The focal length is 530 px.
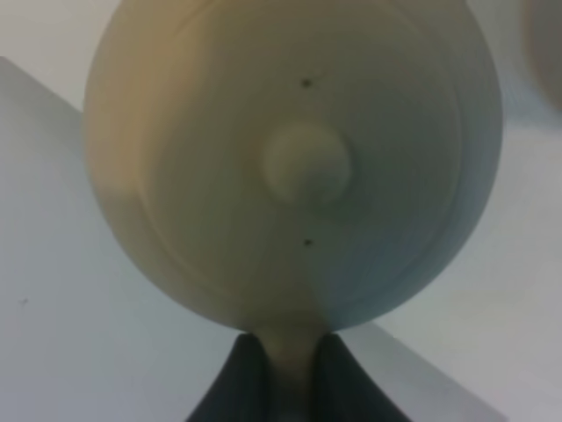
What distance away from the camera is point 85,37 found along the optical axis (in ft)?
0.876

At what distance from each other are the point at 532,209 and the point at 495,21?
10.6 cm

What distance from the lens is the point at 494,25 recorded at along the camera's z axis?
175mm

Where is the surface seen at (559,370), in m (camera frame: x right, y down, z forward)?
(0.155, 0.090, 0.299)

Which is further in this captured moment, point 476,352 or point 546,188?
point 476,352

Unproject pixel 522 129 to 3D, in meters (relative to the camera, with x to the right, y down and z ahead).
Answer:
(0.094, -0.030, 0.208)

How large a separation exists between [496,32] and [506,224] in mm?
114

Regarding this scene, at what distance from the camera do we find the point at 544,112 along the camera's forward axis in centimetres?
19.7

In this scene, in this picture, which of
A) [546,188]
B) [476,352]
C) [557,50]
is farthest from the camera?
[476,352]

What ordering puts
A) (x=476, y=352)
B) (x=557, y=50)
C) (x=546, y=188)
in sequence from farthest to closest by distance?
1. (x=476, y=352)
2. (x=546, y=188)
3. (x=557, y=50)

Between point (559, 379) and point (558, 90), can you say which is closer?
point (558, 90)

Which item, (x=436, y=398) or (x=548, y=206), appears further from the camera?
(x=436, y=398)

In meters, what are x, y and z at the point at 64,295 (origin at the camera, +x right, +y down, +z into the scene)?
(-0.122, 0.049, 0.304)

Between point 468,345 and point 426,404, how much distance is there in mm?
49

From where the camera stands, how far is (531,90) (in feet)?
0.628

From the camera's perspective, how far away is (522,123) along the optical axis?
0.206 meters

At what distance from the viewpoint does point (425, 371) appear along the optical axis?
0.328 meters

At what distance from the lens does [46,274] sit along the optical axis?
0.992 feet

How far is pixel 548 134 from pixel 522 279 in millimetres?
100

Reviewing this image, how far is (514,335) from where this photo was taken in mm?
299

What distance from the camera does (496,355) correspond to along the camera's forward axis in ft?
1.007

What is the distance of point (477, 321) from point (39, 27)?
28.0cm

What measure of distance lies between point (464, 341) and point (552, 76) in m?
0.177
